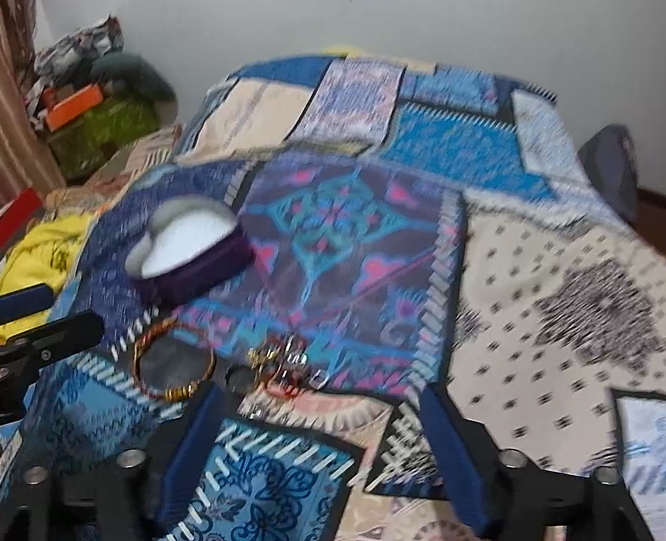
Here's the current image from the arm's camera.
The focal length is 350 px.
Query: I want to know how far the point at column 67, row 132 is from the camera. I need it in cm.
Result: 120.7
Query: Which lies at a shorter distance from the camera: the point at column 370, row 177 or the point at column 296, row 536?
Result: point at column 296, row 536
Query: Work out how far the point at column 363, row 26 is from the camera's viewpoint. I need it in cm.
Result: 115.5
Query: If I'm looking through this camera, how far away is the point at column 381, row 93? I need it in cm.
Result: 62.1
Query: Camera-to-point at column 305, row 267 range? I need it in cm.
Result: 26.1
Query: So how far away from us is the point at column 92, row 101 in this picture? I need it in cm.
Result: 115.6
